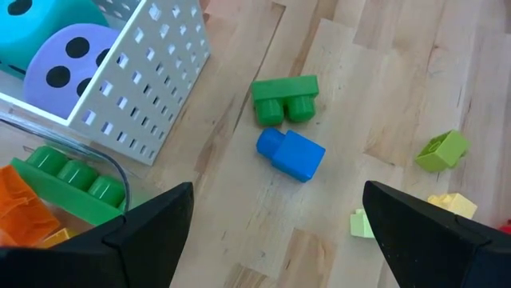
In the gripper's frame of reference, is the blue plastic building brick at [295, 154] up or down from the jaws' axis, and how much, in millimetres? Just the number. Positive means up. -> -30
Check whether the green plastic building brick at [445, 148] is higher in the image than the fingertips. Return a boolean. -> true
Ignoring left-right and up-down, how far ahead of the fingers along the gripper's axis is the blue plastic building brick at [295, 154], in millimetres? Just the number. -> 116
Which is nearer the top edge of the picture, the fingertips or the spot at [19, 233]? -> the fingertips
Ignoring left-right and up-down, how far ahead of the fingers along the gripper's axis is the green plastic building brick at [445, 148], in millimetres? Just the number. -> 123
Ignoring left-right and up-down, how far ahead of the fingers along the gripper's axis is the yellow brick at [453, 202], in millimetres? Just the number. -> 96
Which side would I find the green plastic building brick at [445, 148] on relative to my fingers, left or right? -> right
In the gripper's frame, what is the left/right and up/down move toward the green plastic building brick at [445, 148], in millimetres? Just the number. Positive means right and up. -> (161, -26)
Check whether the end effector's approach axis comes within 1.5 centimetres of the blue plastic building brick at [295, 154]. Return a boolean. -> false
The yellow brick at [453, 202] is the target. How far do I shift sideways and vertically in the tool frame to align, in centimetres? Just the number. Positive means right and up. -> (16, -7)
